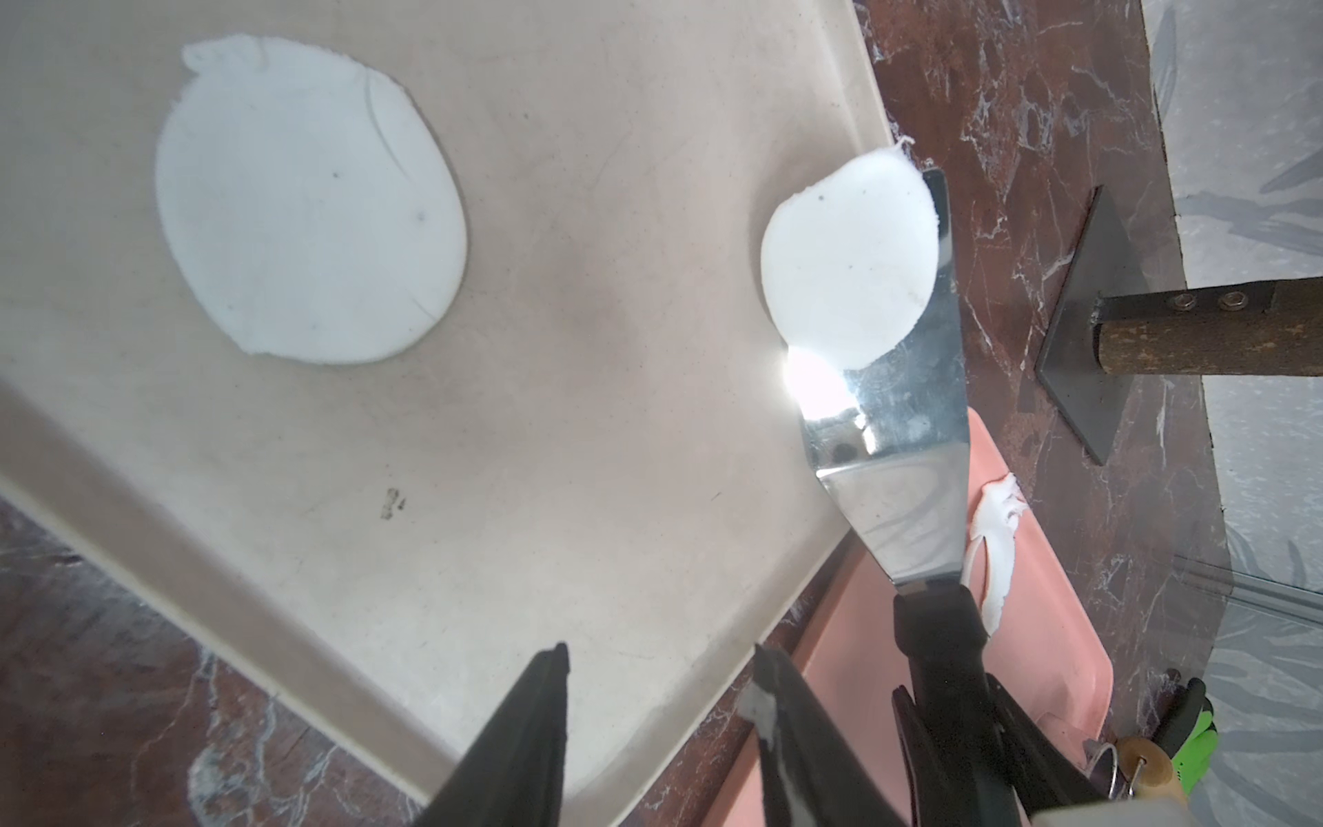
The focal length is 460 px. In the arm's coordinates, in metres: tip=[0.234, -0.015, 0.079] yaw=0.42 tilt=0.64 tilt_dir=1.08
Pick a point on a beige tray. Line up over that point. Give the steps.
Beige tray: at (613, 515)
Spot straight below the gripper: (556, 561)
Error right in the image ≈ 0.021 m
Error up in the image ≈ 0.012 m
Image right, in the arm's axes = (cos(yaw), sin(yaw)) = (cos(0.42), sin(0.42)) = (0.913, 0.408)
Image up, in the arm's axes = (-sin(yaw), cos(yaw)) = (-0.408, 0.913)
Move = error right · image right + error up · image up = 0.021 · (0.913, 0.408) + 0.012 · (-0.408, 0.913) = (0.014, 0.020) m
New position = tip + move = (0.234, -0.015) + (0.014, 0.020) = (0.248, 0.005) m
Length of the move = √(0.014² + 0.020²) = 0.024 m
Lined up to begin with (within 0.02 m)? 0.024 ≥ 0.02, so no
